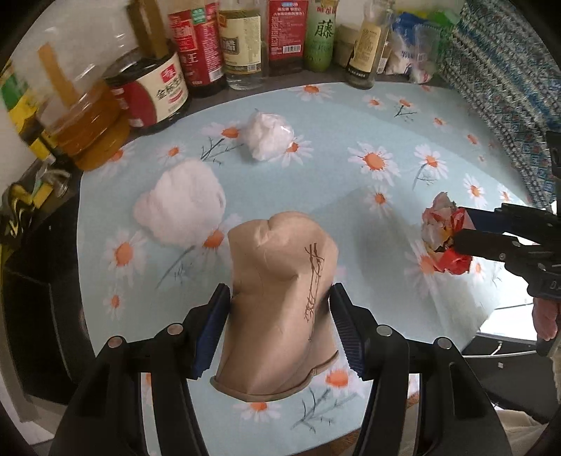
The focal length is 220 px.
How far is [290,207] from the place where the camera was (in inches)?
8.29

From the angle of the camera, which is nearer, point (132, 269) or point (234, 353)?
point (234, 353)

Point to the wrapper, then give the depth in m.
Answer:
(441, 235), 0.123 m

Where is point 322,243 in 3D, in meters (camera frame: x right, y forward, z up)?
(0.018, 0.097, -0.004)

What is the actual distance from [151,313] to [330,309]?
6.64 inches

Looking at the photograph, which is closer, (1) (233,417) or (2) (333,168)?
(1) (233,417)

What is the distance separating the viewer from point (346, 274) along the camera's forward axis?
0.191 meters

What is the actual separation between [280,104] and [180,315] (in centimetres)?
28.4

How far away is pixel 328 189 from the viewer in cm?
21.9

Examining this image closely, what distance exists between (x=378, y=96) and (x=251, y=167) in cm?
26.2

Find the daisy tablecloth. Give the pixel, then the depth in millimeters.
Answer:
[350,116], 260 millimeters

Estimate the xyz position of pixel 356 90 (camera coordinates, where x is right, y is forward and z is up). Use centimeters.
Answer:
(12.4, 28.5, 23.7)

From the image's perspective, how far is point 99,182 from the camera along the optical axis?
0.214 metres

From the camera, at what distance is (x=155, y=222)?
0.491 feet

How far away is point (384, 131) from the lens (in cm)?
25.5

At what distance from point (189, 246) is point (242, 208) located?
0.063m

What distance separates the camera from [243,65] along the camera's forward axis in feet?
0.729

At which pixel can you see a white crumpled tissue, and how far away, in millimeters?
(182, 207), 156 millimeters

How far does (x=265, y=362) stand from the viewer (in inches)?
2.88

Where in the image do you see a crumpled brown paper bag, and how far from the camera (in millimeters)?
(280, 298), 82 millimeters

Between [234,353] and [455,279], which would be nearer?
[234,353]

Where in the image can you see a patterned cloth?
(501,70)

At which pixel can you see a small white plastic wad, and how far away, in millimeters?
(268, 135), 196 millimeters
